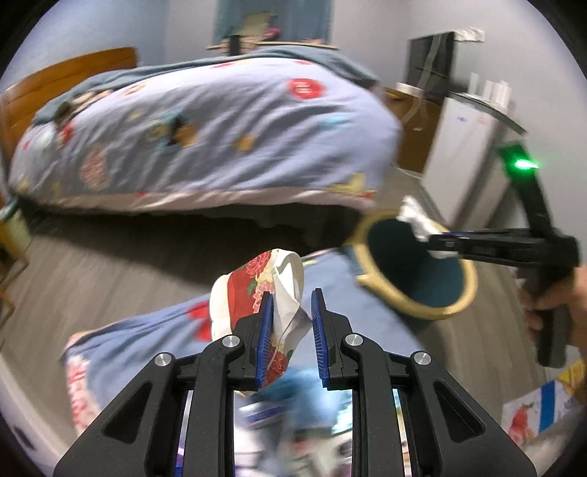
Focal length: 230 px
Farther one, the surface at x=327, y=221 or the surface at x=406, y=145?
The surface at x=406, y=145
the camera and the surface at x=351, y=113 less than 14 centimetres apart? Write 1 for yes and 0 for no.
0
From this vantage point, how far off is the surface at x=394, y=217 (cm)?
45.2 centimetres
Say the depth of the surface at x=362, y=198. (Unit: cm)
33.1 centimetres
Who's closer to the camera, the surface at x=162, y=186 or the surface at x=299, y=358?
The surface at x=299, y=358
